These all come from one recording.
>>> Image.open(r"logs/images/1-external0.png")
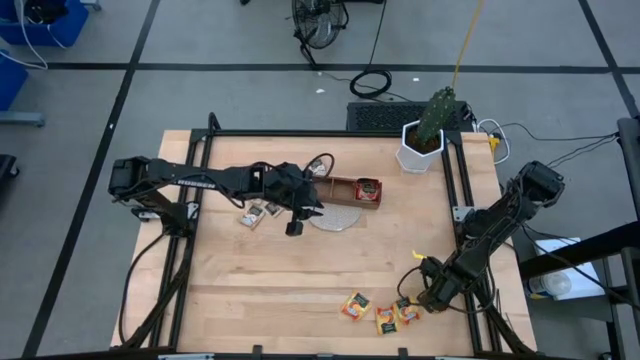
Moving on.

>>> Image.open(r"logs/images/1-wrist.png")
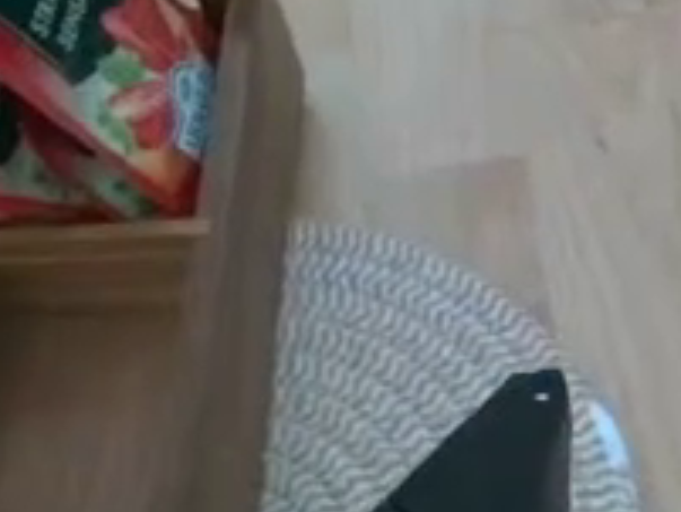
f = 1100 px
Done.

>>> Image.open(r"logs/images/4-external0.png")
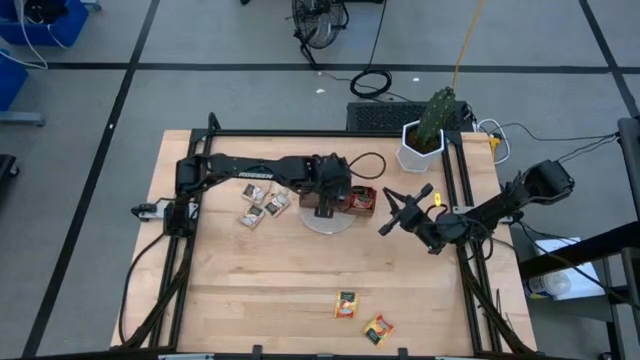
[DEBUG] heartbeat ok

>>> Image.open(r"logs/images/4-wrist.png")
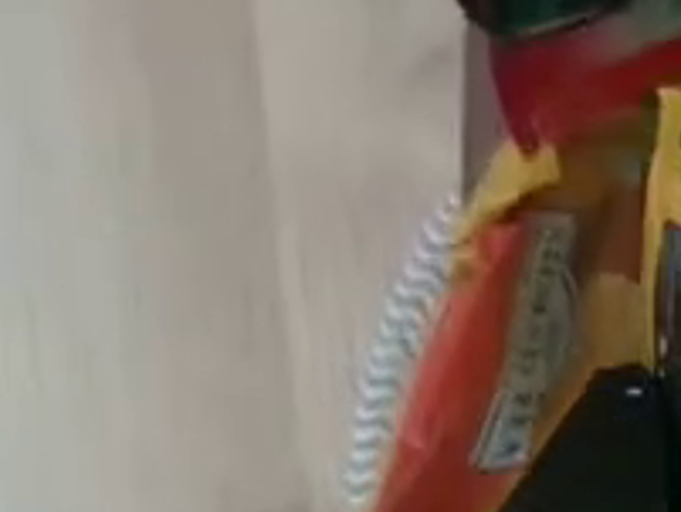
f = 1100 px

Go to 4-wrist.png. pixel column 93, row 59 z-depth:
0.252 metres.
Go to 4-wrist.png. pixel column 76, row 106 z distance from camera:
0.254 metres.
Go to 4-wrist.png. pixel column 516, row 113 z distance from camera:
0.115 metres.
